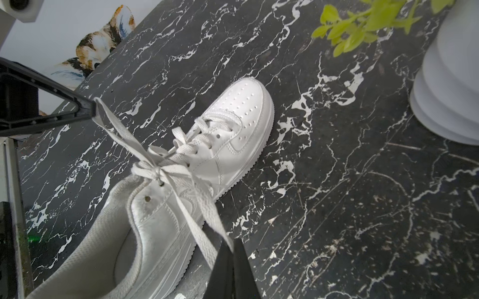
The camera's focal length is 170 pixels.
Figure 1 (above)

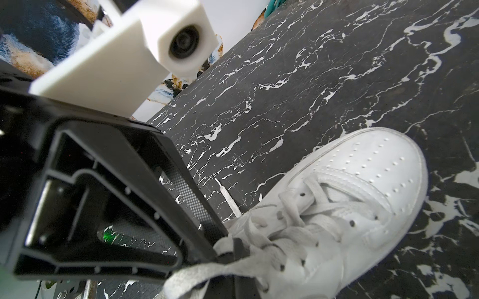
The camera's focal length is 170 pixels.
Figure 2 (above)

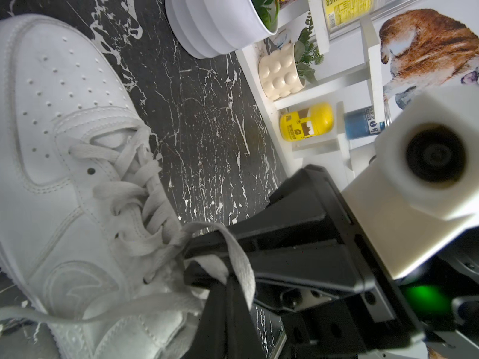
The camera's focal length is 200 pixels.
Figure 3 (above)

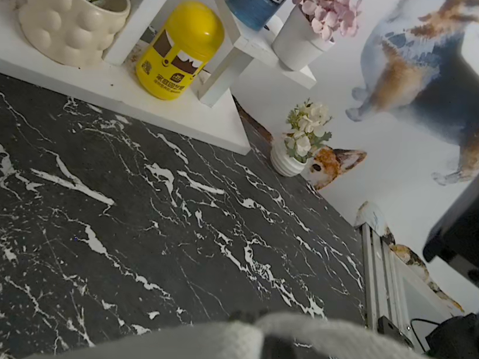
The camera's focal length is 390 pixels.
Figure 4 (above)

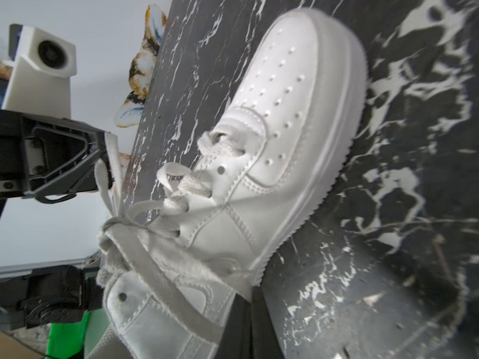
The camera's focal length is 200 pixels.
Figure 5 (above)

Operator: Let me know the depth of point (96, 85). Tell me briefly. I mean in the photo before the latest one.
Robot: Around 18.1 inches.
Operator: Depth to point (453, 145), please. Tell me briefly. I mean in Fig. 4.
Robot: Approximately 27.0 inches.
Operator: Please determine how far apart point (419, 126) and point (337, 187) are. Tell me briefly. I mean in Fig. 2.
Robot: It's about 5.5 inches.
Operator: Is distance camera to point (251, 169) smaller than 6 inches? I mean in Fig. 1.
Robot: No.
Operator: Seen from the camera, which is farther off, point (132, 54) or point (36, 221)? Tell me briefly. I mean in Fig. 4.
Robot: Probably point (132, 54).
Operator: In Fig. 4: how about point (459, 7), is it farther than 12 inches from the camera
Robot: Yes.
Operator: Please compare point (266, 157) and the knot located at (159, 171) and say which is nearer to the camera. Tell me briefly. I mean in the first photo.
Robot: the knot located at (159, 171)
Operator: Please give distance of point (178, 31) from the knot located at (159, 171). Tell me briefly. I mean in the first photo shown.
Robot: Close to 14.7 inches.
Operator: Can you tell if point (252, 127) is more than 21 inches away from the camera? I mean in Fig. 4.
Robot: Yes.
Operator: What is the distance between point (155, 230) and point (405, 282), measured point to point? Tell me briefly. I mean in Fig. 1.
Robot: Looks like 8.5 inches.
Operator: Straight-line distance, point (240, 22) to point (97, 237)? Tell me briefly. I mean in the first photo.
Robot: That's roughly 15.0 inches.
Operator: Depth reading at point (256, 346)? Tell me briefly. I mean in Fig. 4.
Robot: Looks like 3.3 inches.
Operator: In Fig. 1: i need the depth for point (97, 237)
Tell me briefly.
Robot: I'd estimate 6.1 inches.
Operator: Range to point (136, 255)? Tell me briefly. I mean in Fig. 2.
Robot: Point (136, 255) sits about 3.1 inches away.
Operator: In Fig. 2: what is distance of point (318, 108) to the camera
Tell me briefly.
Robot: About 9.6 inches.
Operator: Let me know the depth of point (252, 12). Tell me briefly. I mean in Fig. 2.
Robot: It's 20.5 inches away.
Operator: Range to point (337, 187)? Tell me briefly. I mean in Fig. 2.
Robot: The depth is 4.8 inches.
